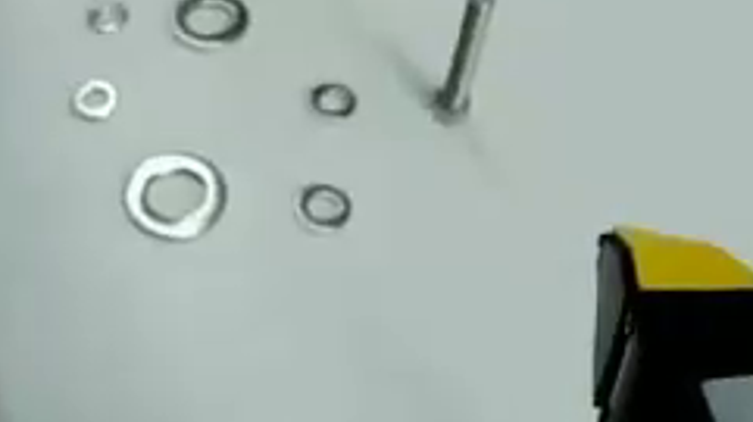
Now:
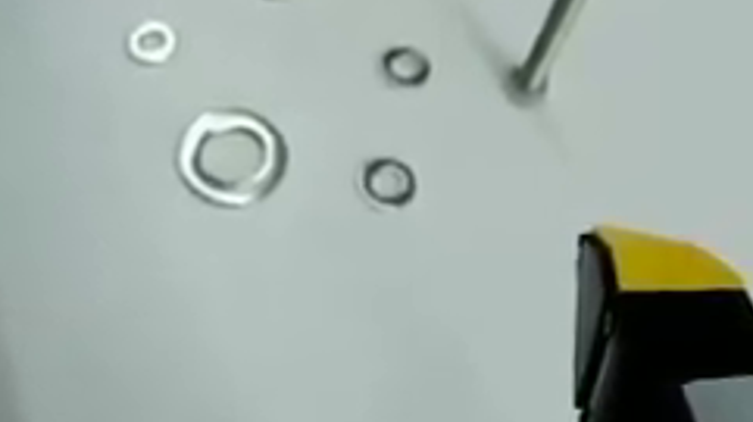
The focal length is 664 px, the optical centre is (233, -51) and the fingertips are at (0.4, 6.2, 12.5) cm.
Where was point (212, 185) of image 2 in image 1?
[160, 222]
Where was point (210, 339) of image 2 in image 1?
[165, 363]
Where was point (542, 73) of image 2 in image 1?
[463, 92]
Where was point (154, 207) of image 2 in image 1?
[107, 246]
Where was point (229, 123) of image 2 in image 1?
[171, 166]
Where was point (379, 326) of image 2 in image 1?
[325, 342]
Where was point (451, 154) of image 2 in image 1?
[383, 177]
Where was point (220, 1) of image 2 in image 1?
[156, 56]
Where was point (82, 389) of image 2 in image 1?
[47, 416]
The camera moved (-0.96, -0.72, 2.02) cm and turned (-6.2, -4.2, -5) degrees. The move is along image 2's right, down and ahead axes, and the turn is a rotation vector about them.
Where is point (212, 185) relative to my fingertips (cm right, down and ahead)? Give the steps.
Match in image 1: (160, 222)
Lens distortion: too large to triangulate
Depth ~ 20.6 cm
Right of the camera ~ -0.7 cm
Down from the camera ~ 7.6 cm
From the fingertips = (right, down, depth) - fingertips = (-0.7, 7.6, 20.6) - (0.4, 6.2, 12.5) = (-1.1, 1.4, 8.1) cm
Between the fingers? no
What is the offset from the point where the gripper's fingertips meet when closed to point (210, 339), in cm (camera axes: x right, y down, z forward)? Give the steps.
Match in image 1: (165, 363)
Lens distortion: too large to triangulate
Depth ~ 16.8 cm
Right of the camera ~ -0.7 cm
Down from the camera ~ 11.2 cm
From the fingertips = (right, down, depth) - fingertips = (-0.7, 11.2, 16.8) - (0.4, 6.2, 12.5) = (-1.1, 5.0, 4.3) cm
Between the fingers? no
